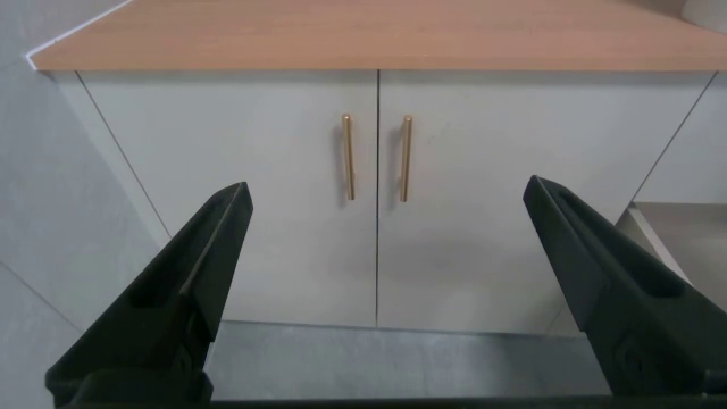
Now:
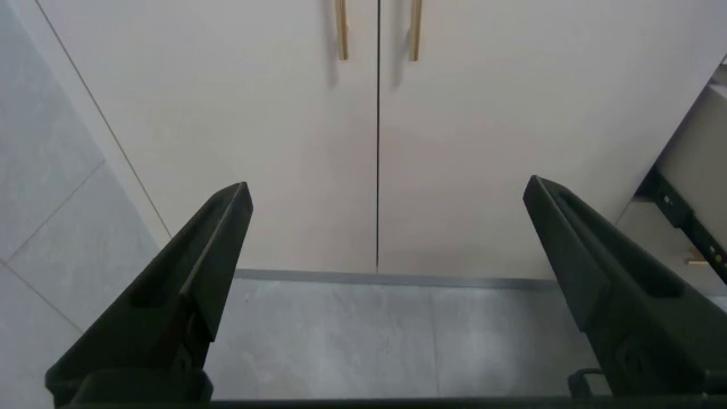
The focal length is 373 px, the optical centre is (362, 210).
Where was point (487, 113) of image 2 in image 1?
[462, 226]
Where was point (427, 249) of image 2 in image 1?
[418, 310]
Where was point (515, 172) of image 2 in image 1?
[486, 262]
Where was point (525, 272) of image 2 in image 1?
[500, 327]
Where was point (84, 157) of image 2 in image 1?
[144, 252]
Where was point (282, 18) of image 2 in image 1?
[305, 169]
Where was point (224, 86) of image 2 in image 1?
[258, 207]
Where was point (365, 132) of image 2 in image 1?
[367, 236]
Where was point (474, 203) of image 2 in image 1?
[454, 281]
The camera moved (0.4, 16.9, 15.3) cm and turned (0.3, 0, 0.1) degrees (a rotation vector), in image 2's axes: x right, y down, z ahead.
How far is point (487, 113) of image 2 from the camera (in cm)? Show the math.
Match in image 1: (462, 226)
Lens distortion: small
Corrected for the turn = (462, 226) rotated by (-0.3, 0, -0.1) degrees = (462, 228)
Shift in y = 228 − 113 = 115 px
Pixels from centre = 228 − 210 = 18 px
Depth = (focal length × move down − pixels from centre × move ahead) / shift = (373 × 16.9 − 18 × 15.3) / 115 = (6303.7 − 275.4) / 115 = 6028.3 / 115 = 52.4 cm
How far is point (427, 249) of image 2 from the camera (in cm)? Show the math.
Match in image 1: (418, 310)
Lens distortion: small
Corrected for the turn = (418, 310) rotated by (-0.3, 0, -0.1) degrees = (418, 312)
Shift in y = 312 − 249 = 63 px
Pixels from centre = 312 − 210 = 102 px
Depth = (focal length × move down − pixels from centre × move ahead) / shift = (373 × 16.9 − 102 × 15.3) / 63 = (6303.7 − 1560.6) / 63 = 4743.1 / 63 = 75.3 cm
